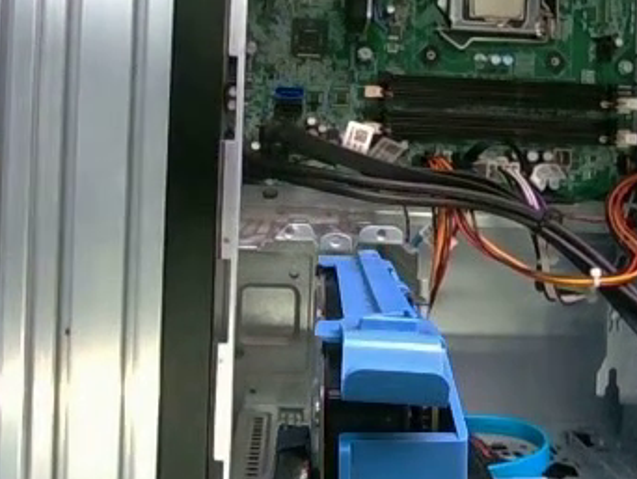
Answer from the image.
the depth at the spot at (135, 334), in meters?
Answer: About 0.448 meters from the camera.
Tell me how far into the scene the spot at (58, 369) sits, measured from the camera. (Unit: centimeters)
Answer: I'd say 45.4 centimeters.
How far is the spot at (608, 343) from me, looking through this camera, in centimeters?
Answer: Somewhere near 40.0 centimeters.
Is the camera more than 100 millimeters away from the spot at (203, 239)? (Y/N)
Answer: Y
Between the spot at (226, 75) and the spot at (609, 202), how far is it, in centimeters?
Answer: The distance is about 24.2 centimeters.
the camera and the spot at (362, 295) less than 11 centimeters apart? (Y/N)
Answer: N
